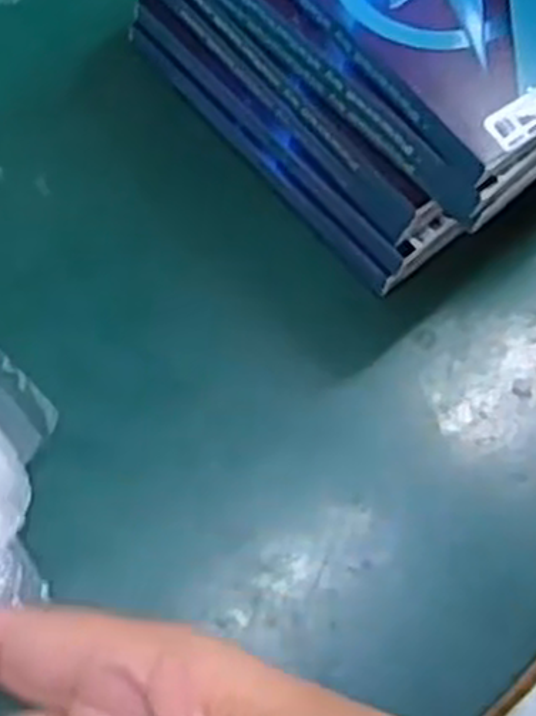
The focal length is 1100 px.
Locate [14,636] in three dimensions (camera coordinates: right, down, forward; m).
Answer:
(-0.059, 0.064, 0.260)

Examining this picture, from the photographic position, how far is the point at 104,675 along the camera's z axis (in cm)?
25.2

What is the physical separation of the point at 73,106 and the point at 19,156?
0.096 feet

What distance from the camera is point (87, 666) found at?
0.833 feet

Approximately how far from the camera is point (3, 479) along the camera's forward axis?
316mm

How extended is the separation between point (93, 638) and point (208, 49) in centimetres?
20.4

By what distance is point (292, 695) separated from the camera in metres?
0.24

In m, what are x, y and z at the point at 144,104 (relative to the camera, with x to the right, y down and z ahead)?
(-0.045, -0.094, 0.396)

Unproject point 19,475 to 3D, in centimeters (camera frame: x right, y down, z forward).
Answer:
(-7.2, 3.4, 31.6)

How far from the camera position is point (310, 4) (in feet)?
1.02

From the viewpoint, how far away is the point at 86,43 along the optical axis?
396mm

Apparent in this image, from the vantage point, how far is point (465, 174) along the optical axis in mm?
300

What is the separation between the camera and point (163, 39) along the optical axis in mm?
382

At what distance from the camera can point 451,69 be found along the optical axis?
0.30m
